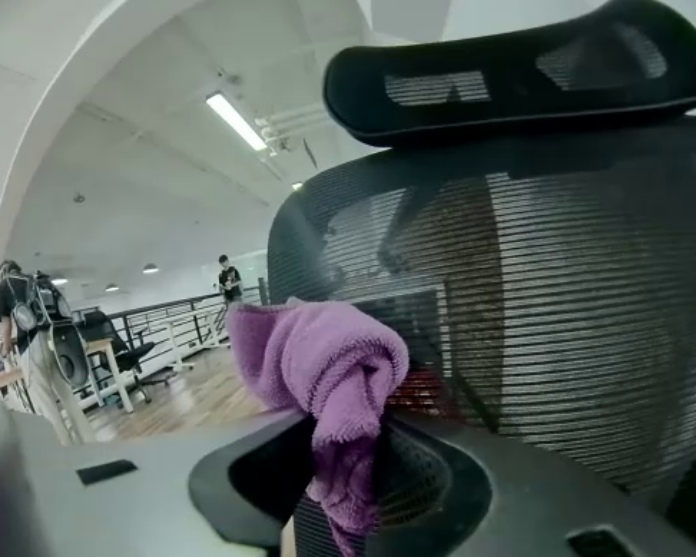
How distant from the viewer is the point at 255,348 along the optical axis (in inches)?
4.28

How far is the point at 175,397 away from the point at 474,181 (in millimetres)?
2764

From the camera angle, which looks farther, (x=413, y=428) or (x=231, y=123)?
(x=231, y=123)

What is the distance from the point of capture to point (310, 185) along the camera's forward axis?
20.1cm

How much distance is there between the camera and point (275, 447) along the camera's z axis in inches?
2.30

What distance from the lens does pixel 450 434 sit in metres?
0.06

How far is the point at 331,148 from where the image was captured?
3486 millimetres

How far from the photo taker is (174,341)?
2.65 metres

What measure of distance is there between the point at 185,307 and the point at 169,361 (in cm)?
127.4

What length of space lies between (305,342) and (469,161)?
0.552ft

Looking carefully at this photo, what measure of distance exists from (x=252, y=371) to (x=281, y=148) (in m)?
3.50

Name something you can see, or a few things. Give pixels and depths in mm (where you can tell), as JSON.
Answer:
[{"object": "bunched purple cloth", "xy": [330, 365], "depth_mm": 80}, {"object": "headrest", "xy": [523, 65]}]

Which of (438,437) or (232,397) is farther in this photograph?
(232,397)

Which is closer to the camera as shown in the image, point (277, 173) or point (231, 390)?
point (231, 390)

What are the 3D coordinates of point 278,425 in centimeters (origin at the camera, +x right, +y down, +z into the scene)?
(-2.6, 5.3, 6.6)

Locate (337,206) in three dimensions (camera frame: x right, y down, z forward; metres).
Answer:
(-0.009, -0.061, 0.180)

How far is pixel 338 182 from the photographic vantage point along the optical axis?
0.612ft

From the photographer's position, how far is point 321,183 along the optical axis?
0.20 meters
